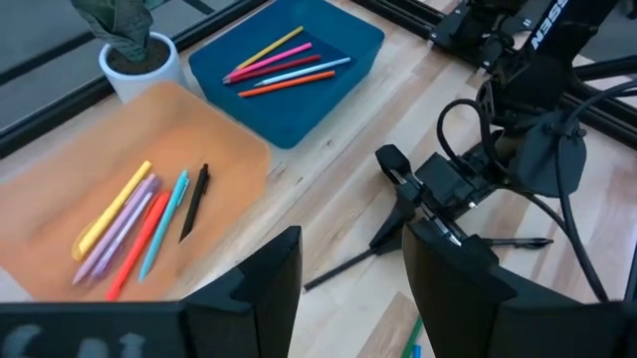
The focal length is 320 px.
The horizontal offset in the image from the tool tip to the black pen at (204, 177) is 6.4 inches to the left.
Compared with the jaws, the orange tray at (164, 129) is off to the left.
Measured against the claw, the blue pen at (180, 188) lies left.
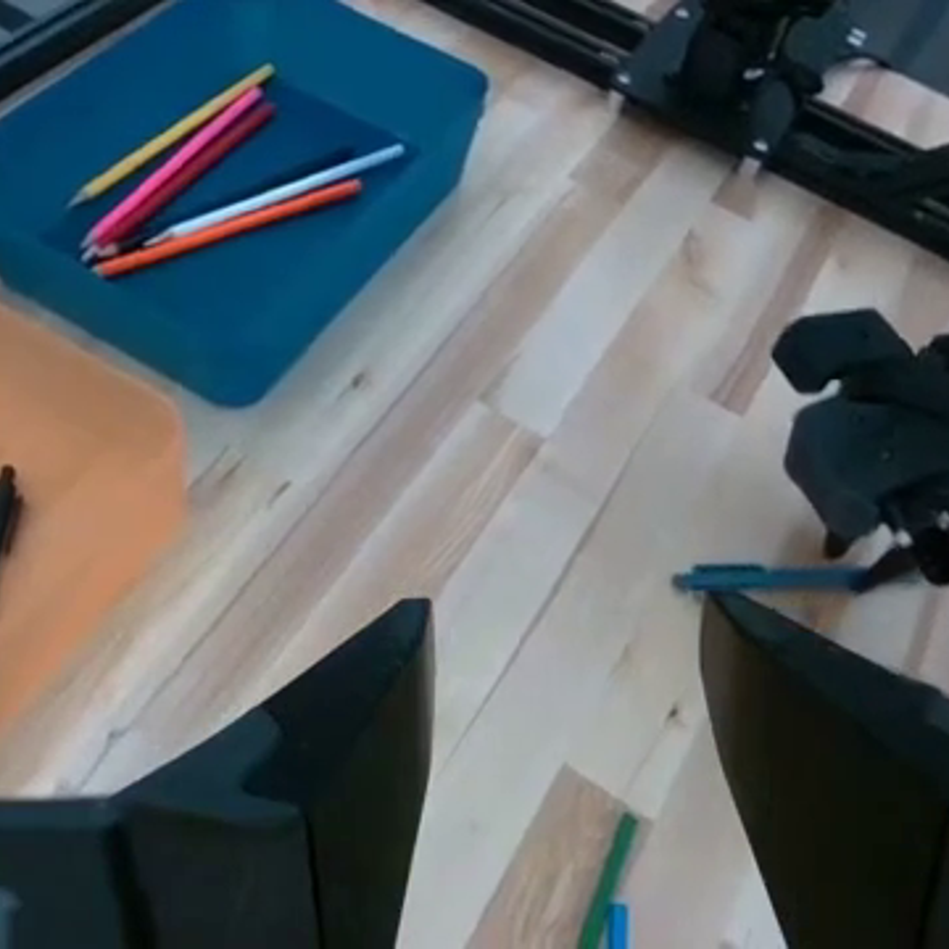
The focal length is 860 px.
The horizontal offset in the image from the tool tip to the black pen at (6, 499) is 9.1 inches to the left.
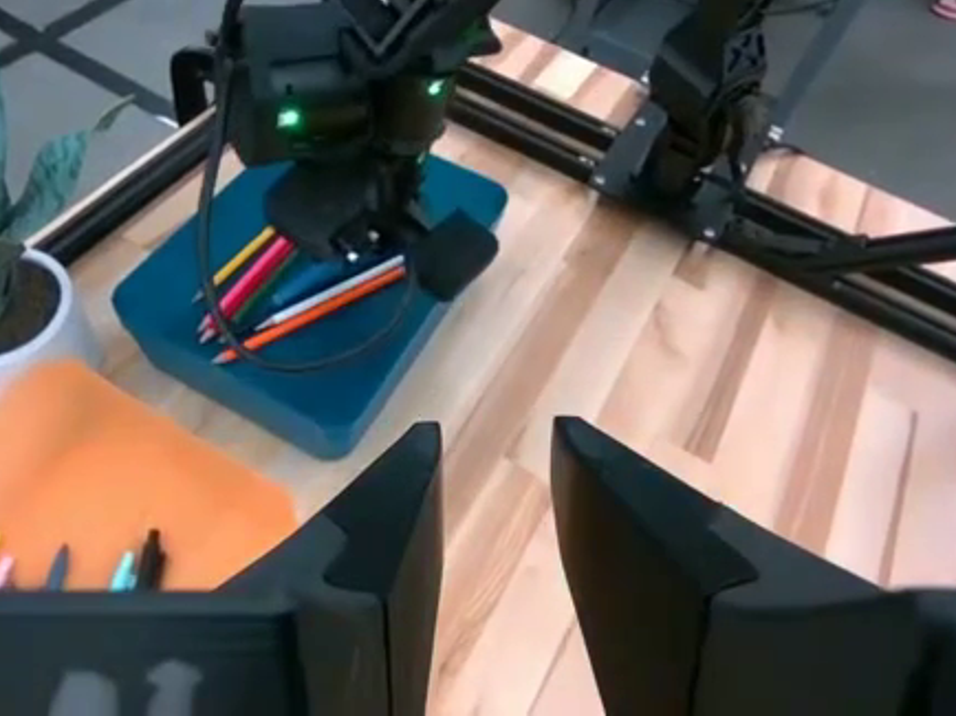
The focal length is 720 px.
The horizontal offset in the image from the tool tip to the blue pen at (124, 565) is 7.6 inches to the left.
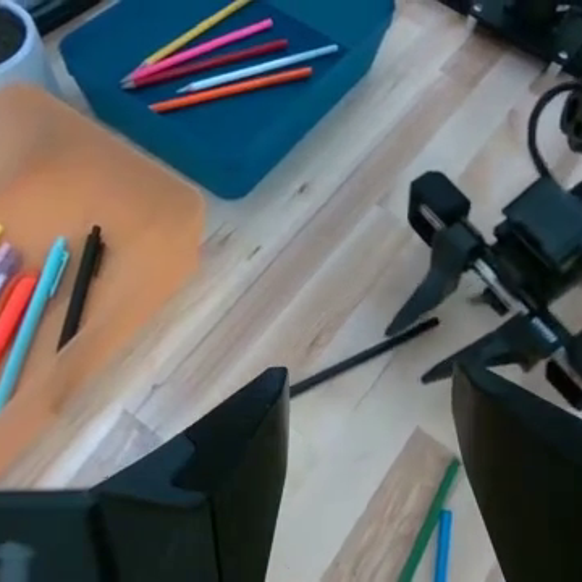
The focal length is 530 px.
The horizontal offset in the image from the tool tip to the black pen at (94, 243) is 7.3 inches to the left.
